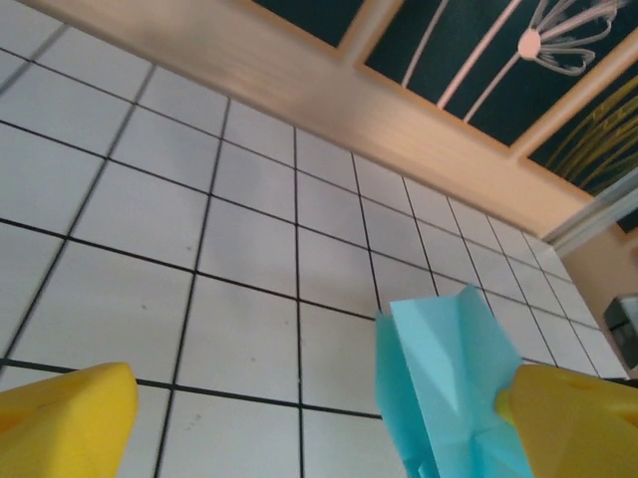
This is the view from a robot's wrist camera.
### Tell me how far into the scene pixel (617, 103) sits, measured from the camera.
24.7 inches.

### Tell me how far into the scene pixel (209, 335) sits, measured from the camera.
12.1 inches.

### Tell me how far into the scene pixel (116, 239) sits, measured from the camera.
12.5 inches.

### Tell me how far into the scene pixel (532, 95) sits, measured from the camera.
23.9 inches.

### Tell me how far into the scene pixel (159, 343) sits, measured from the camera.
11.2 inches.

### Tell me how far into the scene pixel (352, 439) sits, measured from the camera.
12.4 inches.

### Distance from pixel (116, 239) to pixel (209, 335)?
4.3 inches.

